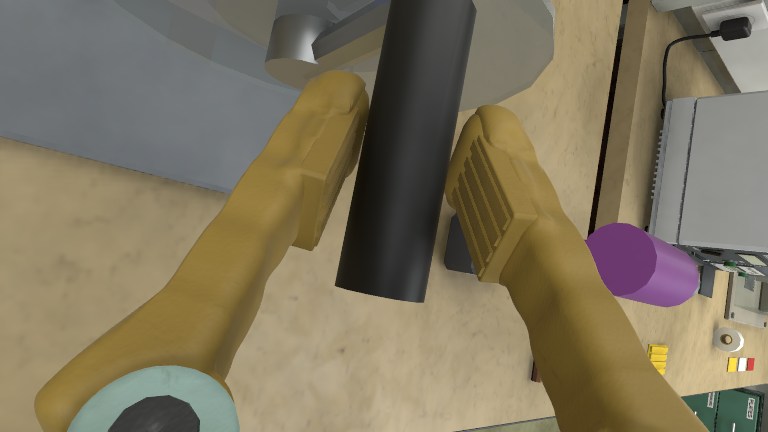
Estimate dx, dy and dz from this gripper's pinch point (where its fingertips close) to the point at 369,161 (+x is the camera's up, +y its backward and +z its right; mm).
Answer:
(-8, 20, -10)

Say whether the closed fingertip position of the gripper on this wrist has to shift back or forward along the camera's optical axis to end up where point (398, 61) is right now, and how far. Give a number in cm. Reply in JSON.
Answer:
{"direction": "back", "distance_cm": 2.0}

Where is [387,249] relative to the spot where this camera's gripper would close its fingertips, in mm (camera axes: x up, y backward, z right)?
(-28, 26, -6)

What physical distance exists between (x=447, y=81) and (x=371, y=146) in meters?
0.023

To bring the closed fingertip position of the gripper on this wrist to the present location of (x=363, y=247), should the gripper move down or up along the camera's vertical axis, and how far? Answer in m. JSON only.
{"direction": "down", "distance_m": 0.028}

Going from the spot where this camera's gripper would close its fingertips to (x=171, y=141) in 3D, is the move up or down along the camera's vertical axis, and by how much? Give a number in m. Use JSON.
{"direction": "up", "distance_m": 0.024}

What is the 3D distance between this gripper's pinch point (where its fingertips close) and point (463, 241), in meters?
0.363

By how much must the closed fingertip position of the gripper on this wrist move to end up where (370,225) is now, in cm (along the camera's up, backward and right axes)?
(-2.3, 2.4, -1.0)

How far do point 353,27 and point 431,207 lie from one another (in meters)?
0.065

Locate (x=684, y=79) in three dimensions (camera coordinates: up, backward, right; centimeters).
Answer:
(27.2, -98.5, 59.8)

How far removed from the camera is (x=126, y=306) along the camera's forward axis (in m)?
0.303

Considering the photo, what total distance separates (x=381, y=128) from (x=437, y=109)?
0.53 inches

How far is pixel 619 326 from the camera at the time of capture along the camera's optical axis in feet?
0.280

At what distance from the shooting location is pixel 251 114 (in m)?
0.337

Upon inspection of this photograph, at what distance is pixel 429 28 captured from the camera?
0.113 m

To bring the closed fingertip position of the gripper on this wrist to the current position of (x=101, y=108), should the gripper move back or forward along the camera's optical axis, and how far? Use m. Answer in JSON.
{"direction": "forward", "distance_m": 0.141}

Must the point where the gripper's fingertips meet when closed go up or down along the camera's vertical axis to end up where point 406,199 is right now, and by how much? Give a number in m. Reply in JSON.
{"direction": "down", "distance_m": 0.017}

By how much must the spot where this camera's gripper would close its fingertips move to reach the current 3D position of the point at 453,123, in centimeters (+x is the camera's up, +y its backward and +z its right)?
(0.1, 1.6, 1.0)

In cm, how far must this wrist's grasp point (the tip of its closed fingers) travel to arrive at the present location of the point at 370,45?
3.2

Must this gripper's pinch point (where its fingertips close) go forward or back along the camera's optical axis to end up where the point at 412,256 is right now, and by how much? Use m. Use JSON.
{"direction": "back", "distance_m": 0.024}
